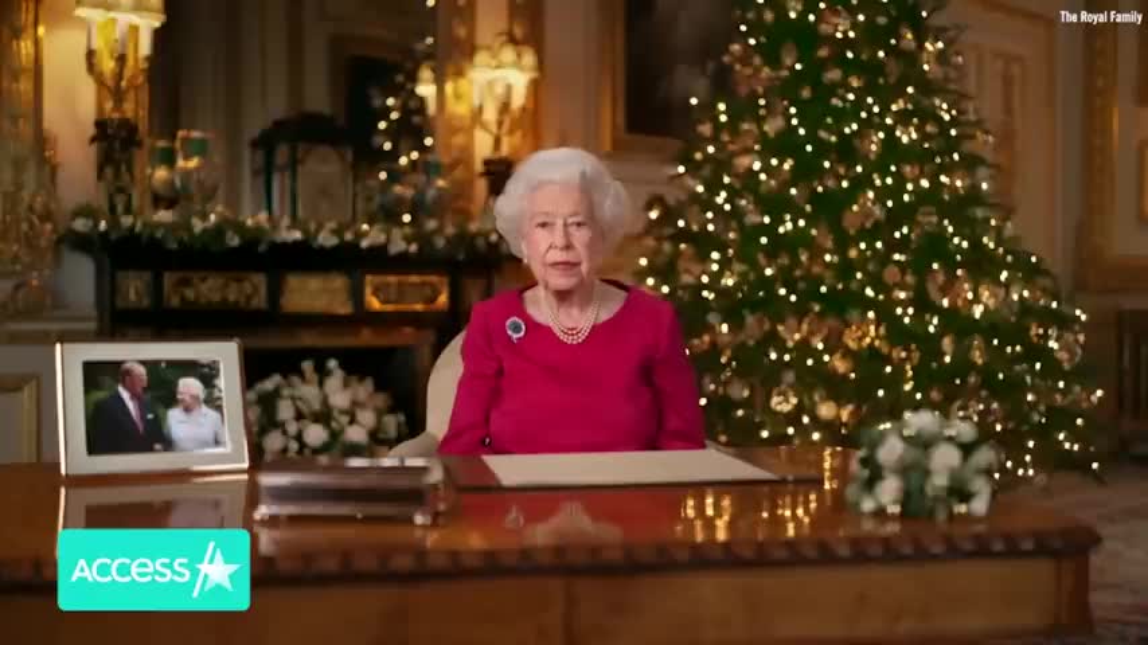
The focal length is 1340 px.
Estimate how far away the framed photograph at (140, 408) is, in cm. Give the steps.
Opposite edges: (57, 407), (244, 407)
True size ≈ 25.4 cm
Size in pixels = 244 − 57 = 187 px
Distance from the camera = focal length × true size ÷ size in pixels = 1340 × 25.4 ÷ 187 = 182.0 cm
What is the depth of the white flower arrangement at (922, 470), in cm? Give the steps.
Opposite edges: (850, 464), (999, 464)
True size ≈ 17.0 cm
Size in pixels = 999 − 850 = 149 px
Distance from the camera = focal length × true size ÷ size in pixels = 1340 × 17.0 ÷ 149 = 152.9 cm
